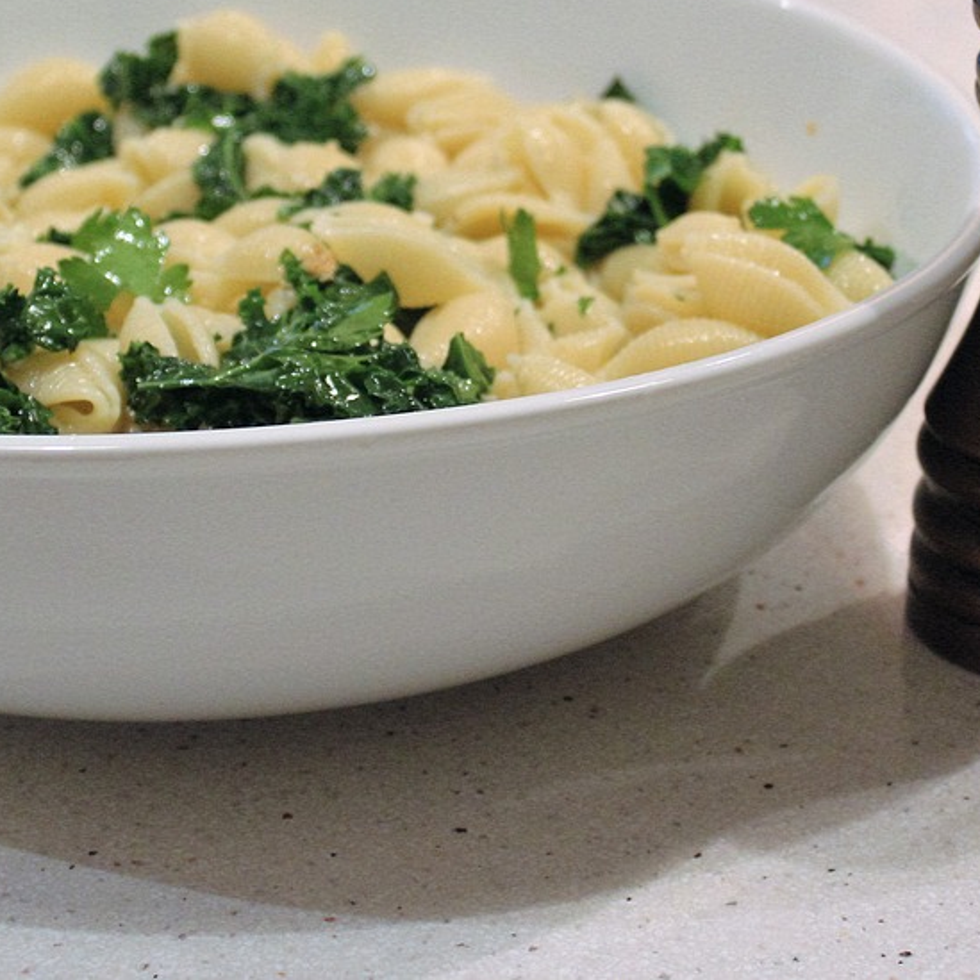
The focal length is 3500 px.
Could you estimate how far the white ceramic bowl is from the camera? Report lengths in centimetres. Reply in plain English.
Roughly 58.4cm from the viewpoint.
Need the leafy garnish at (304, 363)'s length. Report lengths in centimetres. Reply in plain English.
6.3cm end to end.
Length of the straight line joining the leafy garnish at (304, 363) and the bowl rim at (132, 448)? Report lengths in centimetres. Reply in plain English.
The distance is about 7.7cm.
